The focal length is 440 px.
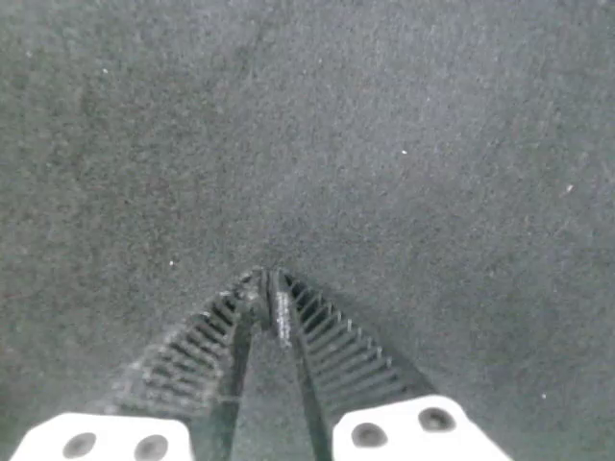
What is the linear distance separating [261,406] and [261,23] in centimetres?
10.8

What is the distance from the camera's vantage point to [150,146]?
4.55 inches

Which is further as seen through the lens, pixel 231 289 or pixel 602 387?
pixel 602 387

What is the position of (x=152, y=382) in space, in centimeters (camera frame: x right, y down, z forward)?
(-2.8, 3.0, 8.3)

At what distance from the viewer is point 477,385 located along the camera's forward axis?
13.5cm

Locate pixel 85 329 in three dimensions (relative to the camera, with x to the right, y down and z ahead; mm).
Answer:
(-62, 30, 125)

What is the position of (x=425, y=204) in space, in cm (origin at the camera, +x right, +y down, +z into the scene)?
(3.4, -0.6, 12.2)

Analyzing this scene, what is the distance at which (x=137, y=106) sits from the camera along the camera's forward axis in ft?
0.371

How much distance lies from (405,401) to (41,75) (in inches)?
4.49

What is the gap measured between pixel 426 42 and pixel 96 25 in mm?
83

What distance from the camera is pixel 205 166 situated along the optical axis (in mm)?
117

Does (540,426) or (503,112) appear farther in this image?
(540,426)

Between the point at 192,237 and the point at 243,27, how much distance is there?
5.7 cm

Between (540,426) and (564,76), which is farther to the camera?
(540,426)

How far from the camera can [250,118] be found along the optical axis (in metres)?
0.115

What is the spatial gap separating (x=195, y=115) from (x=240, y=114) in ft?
0.038

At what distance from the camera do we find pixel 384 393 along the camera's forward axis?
0.082m

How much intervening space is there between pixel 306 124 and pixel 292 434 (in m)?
0.093

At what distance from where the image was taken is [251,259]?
0.404 feet

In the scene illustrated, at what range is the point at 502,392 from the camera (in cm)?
13.5

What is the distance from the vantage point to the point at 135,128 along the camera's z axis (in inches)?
4.50
